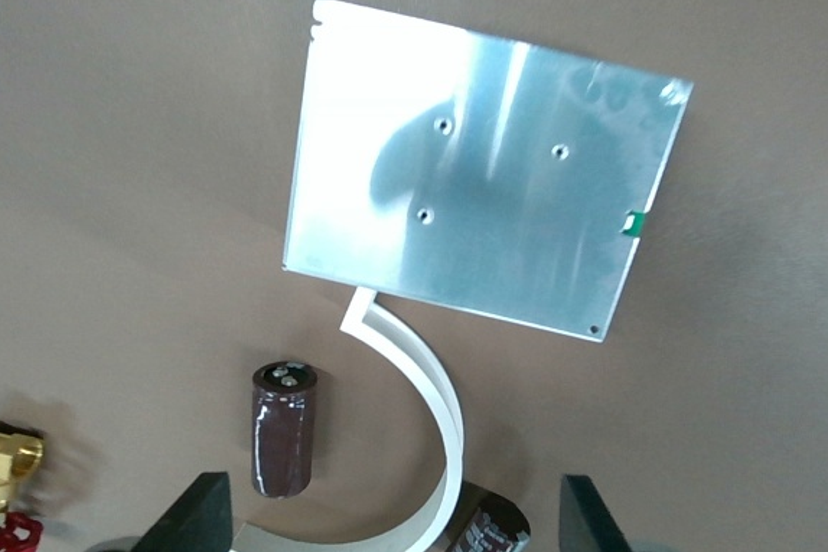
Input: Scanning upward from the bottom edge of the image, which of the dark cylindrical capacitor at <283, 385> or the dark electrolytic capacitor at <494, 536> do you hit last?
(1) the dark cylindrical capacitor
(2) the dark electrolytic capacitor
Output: (1)
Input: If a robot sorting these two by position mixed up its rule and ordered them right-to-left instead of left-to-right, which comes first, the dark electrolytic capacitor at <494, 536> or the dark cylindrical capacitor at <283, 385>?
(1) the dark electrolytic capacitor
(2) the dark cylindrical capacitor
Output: (1)
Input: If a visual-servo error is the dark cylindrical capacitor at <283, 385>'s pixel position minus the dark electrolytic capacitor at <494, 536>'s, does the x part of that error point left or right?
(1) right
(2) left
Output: (2)
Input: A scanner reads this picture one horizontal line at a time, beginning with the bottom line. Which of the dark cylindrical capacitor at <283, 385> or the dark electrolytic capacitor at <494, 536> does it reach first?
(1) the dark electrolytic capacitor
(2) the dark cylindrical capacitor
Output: (1)
